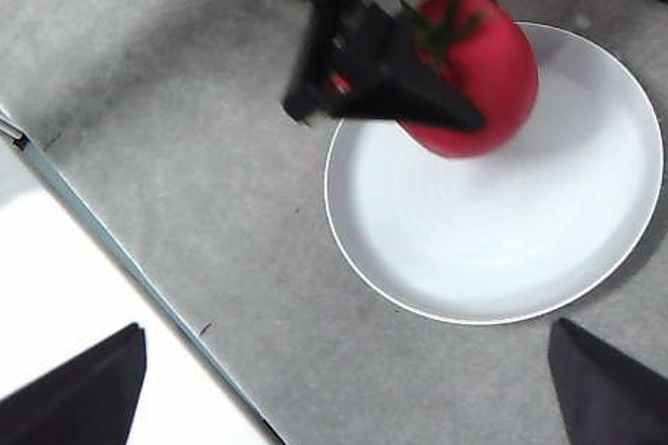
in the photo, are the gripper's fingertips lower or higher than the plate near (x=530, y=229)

lower

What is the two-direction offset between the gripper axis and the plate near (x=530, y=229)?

right by 9.8 cm; down by 8.2 cm

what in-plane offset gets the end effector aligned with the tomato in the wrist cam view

right by 6.4 cm; up by 0.3 cm

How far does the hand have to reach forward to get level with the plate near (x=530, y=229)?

22.2 cm

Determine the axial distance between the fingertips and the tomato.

20.6 cm

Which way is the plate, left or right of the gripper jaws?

right

